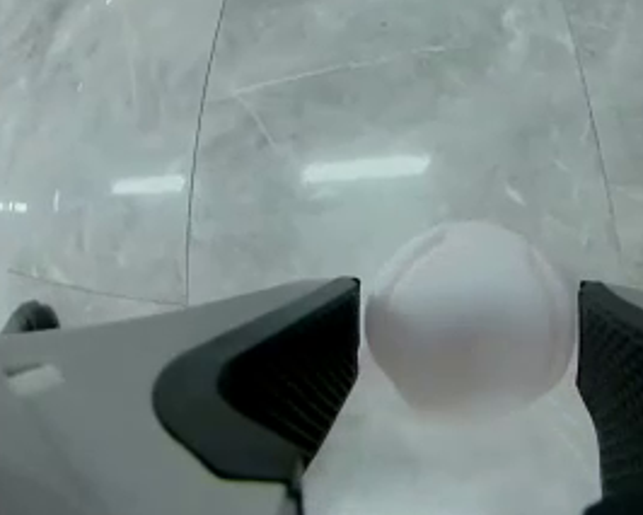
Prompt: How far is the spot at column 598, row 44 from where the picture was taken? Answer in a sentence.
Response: The spot at column 598, row 44 lies at roughly 0.22 m from the camera.

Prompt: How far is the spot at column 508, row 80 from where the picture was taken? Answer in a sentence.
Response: The spot at column 508, row 80 lies at roughly 0.26 m from the camera.

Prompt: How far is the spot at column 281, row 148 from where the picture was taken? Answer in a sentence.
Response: The spot at column 281, row 148 lies at roughly 0.35 m from the camera.

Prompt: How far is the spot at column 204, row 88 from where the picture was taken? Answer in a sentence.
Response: The spot at column 204, row 88 lies at roughly 0.40 m from the camera.

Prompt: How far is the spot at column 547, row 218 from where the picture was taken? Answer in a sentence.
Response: The spot at column 547, row 218 lies at roughly 0.26 m from the camera.

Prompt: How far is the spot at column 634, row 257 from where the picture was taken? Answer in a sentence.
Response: The spot at column 634, row 257 lies at roughly 0.23 m from the camera.

